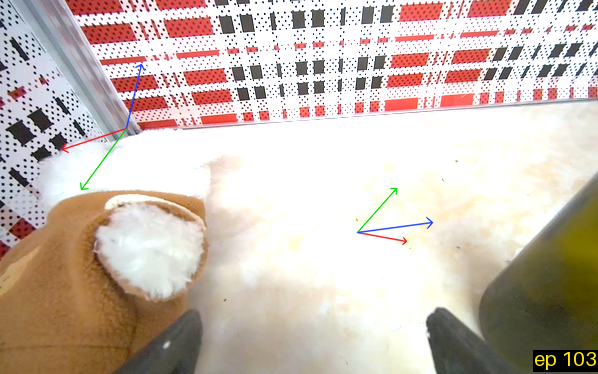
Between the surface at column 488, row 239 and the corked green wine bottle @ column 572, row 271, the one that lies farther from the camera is the surface at column 488, row 239.
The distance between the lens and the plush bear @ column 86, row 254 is 0.126 meters.
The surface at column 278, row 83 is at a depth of 0.431 meters.
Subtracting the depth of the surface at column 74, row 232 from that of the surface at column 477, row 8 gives 0.220 meters.
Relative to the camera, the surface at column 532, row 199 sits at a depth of 0.250 meters.
